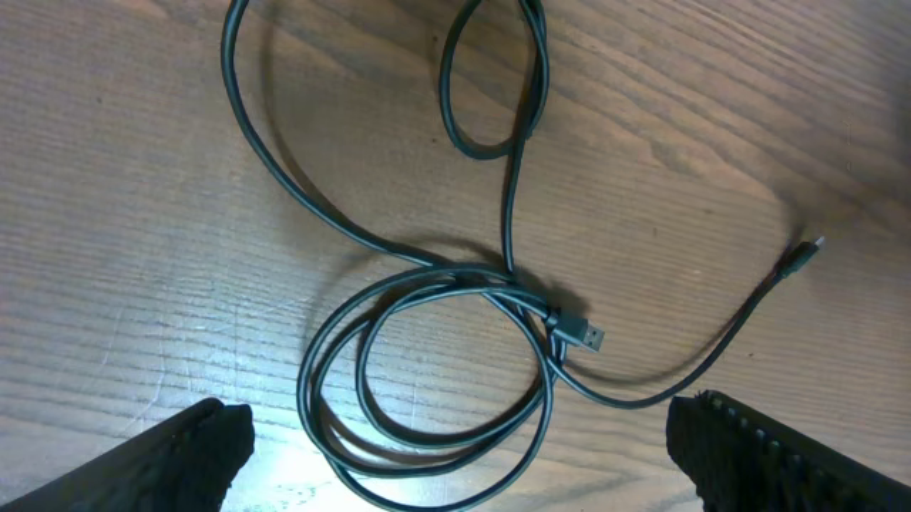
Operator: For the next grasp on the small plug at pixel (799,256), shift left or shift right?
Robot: Right
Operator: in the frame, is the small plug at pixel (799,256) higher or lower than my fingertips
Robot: Higher
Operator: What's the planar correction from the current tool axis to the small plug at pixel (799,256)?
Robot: Right by 8.4 inches, down by 2.1 inches
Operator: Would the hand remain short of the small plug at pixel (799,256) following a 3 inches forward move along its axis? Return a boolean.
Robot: True
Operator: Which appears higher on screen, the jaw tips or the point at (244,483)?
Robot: The jaw tips
